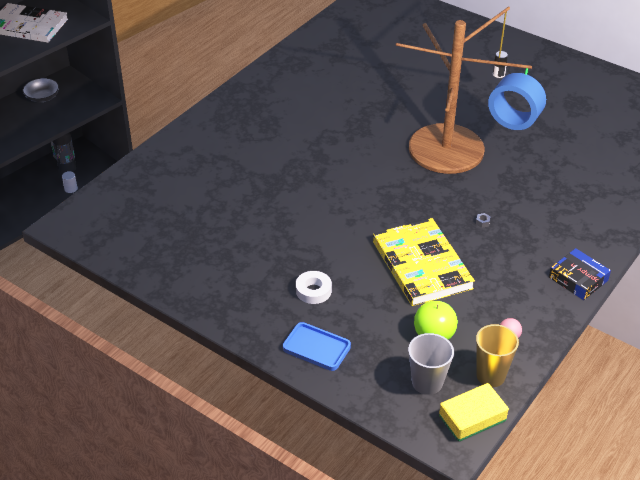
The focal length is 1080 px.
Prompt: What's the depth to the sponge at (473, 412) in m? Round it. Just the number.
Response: 1.7

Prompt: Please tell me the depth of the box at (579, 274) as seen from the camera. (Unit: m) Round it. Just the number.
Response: 2.0

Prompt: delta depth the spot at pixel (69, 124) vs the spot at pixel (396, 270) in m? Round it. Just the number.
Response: 1.2

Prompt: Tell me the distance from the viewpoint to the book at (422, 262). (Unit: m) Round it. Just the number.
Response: 2.0

